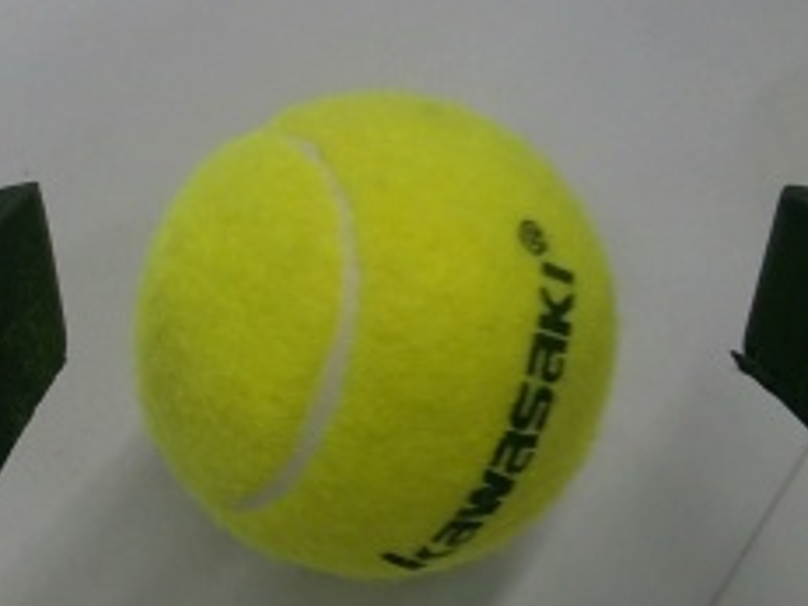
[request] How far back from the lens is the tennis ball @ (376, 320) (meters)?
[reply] Roughly 0.078 m from the viewpoint.
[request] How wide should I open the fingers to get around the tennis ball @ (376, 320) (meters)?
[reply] About 0.058 m.
